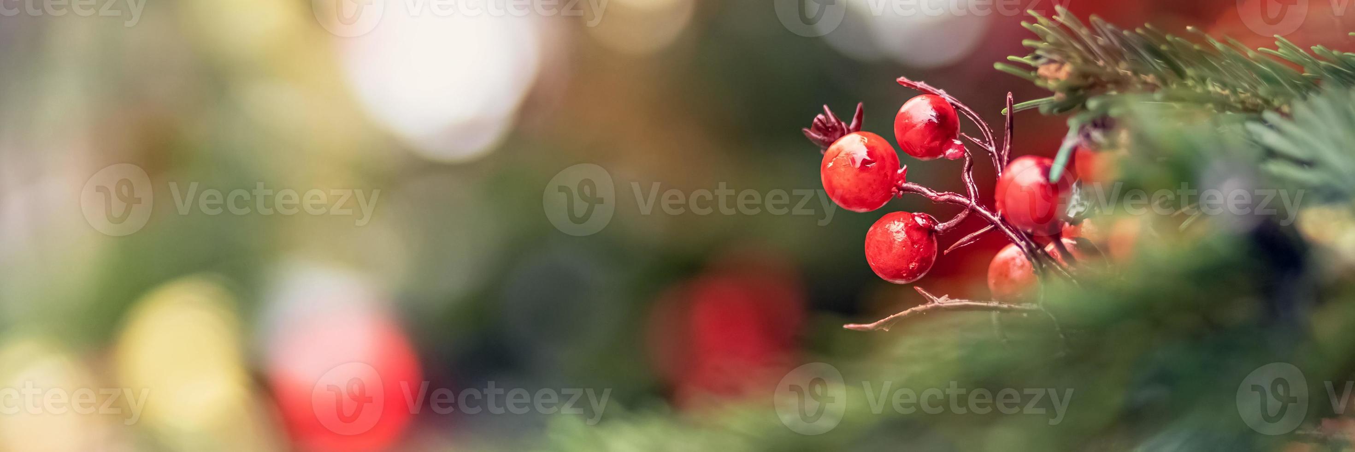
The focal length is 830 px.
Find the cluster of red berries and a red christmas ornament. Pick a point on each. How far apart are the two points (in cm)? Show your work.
Cluster of red berries: pixel (916, 232), depth ≈ 12.4 cm
Red christmas ornament: pixel (861, 171), depth ≈ 12.4 cm
Offset across the image ≈ 1.2 cm
Depth offset = 12.4 − 12.4 = 0.0 cm
Straight-line distance = √(offset across the image² + depth offset²) = √(1.2² + 0.0²) = 1.2 cm
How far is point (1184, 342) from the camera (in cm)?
9.5
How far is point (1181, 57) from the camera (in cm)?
11.0
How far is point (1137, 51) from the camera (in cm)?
10.9
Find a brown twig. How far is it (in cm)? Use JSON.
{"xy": [939, 308], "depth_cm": 12.1}
